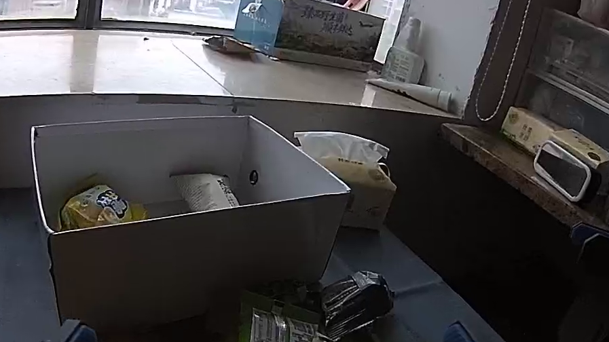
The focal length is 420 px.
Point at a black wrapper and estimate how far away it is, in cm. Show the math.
Location: (356, 296)
Edge pixels: (321, 323), (385, 280)
Apparent size = sqrt((385 - 321)**2 + (323 - 280)**2) = 77 px
Physical size ~ 7.2 cm
Distance = focal length * physical size / apparent size = 420 * 7.2 / 77 = 39.3 cm
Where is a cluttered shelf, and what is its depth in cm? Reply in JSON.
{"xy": [587, 112], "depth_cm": 75.0}
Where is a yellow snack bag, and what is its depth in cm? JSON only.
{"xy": [98, 207], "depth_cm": 41.1}
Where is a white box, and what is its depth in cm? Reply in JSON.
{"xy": [200, 255], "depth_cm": 34.9}
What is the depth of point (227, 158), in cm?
56.2
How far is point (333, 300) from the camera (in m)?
0.38
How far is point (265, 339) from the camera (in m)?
0.33
